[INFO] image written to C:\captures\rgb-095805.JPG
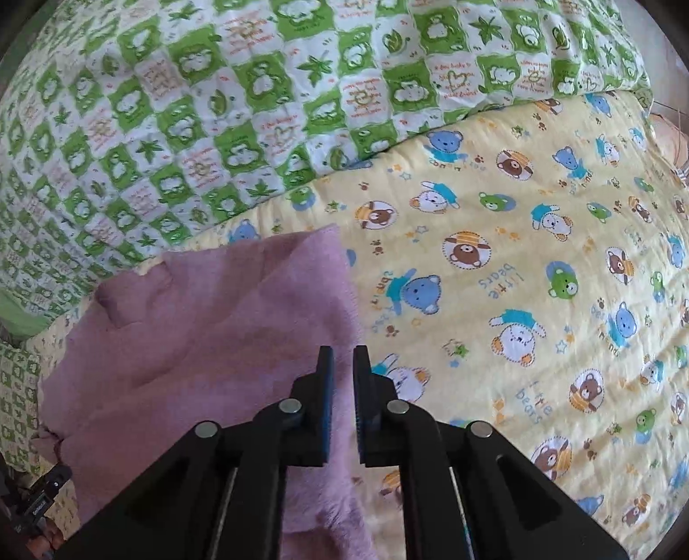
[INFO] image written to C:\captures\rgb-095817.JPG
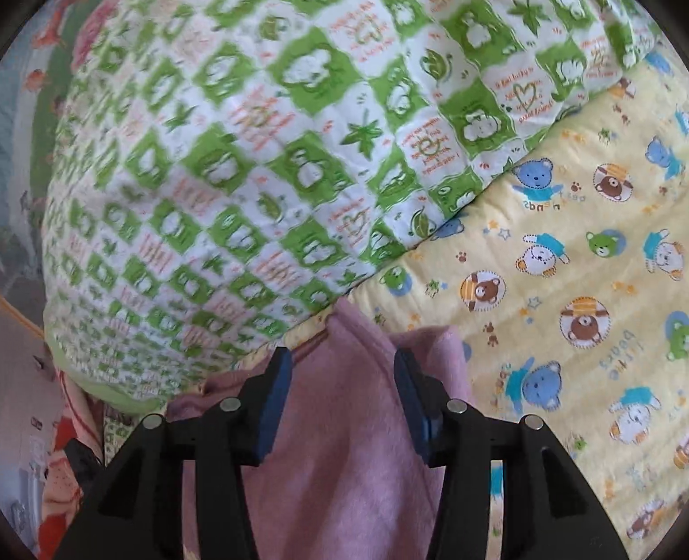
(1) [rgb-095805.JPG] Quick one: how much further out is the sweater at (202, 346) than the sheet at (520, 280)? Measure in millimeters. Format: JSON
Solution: {"estimate_mm": 36}
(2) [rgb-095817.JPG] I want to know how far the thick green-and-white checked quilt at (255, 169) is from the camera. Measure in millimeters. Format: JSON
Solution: {"estimate_mm": 152}
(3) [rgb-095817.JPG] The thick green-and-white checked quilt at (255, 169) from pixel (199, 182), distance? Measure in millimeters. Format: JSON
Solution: {"estimate_mm": 42}
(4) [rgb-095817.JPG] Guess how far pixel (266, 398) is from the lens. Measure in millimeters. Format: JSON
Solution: {"estimate_mm": 80}
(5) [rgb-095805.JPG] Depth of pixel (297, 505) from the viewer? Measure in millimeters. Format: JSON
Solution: {"estimate_mm": 110}
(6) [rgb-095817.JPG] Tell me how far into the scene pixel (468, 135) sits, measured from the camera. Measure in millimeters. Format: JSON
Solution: {"estimate_mm": 144}
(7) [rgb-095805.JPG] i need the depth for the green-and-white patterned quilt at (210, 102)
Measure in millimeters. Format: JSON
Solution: {"estimate_mm": 158}
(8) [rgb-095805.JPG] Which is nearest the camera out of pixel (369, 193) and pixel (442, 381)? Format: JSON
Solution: {"estimate": "pixel (442, 381)"}
